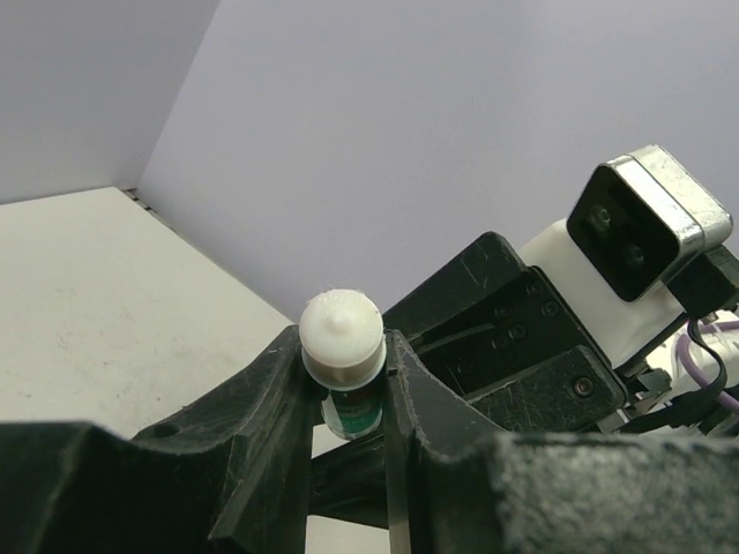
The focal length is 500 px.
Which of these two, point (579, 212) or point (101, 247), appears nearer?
point (579, 212)

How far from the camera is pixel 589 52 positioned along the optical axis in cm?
72.7

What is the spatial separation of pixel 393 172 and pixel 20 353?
1.877 ft

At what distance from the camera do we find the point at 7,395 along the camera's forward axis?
483 mm

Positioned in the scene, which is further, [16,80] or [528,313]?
[16,80]

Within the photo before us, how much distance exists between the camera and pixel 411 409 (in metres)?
0.087

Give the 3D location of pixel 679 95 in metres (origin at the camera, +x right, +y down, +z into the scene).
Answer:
(0.445, -0.261, 0.719)

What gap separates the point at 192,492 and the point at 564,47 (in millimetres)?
826

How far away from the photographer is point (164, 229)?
34.28 inches

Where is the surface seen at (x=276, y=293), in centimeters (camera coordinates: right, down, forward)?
(-17.4, 3.1, 93.2)

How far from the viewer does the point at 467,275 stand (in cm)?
19.3

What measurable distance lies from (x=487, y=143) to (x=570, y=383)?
2.200ft

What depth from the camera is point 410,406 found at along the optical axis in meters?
0.088

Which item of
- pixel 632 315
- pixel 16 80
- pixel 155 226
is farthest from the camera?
pixel 155 226

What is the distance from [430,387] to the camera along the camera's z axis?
0.319 feet

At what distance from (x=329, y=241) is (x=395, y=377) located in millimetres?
787

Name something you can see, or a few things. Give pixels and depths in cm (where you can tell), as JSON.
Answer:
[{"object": "little glue stick", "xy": [342, 337], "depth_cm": 10.8}, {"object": "white table", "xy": [50, 289], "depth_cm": 61.9}, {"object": "purple cable", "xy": [733, 404]}, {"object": "pale wall", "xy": [397, 103], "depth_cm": 79.7}]

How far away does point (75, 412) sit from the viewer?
509 millimetres
